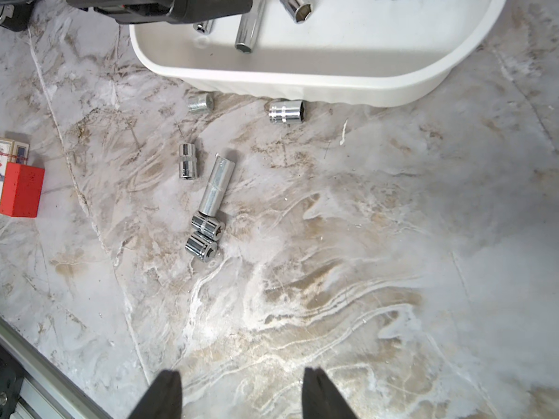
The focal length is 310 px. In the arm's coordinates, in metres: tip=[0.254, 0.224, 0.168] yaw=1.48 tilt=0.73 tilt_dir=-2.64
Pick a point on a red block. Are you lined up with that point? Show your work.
Red block: pixel (21, 192)
Going straight down, the gripper lands at: (337, 305)
Error right in the image ≈ -0.356 m
Error up in the image ≈ 0.097 m
Image right, in the arm's axes = (cos(yaw), sin(yaw)) = (cos(1.48), sin(1.48)) = (0.091, 0.996)
Image up, in the arm's axes = (-sin(yaw), cos(yaw)) = (-0.996, 0.091)
Move = error right × image right + error up × image up = -0.356 × (0.091, 0.996) + 0.097 × (-0.996, 0.091) = (-0.129, -0.346) m
Target = tip + move = (0.254, 0.224) + (-0.129, -0.346) = (0.125, -0.122) m
Length of the move = √((-0.129)² + (-0.346)²) = 0.369 m
Lined up (within 0.02 m)? 0.369 ≥ 0.02, so no
